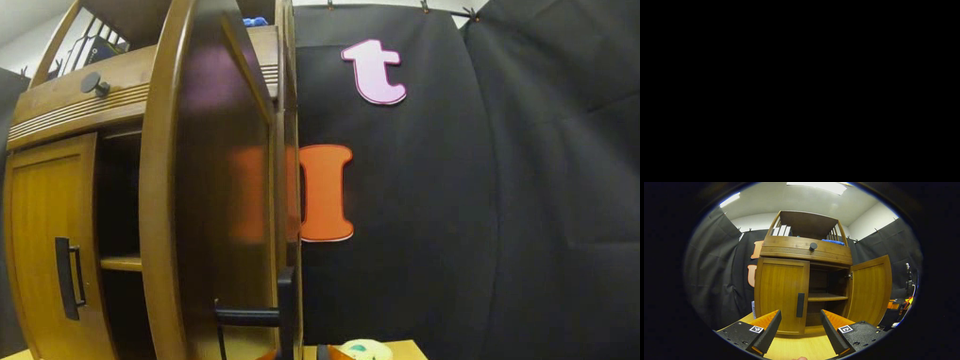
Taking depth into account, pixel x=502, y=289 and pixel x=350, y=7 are 139 centimeters apart.
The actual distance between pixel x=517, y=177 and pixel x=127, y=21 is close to 139 centimeters.
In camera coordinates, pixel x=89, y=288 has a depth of 35 centimeters.
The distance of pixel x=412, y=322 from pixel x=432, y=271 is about 21 centimeters.
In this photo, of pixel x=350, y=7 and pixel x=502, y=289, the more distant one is pixel x=350, y=7.
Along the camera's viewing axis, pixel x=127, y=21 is 71 centimeters out.
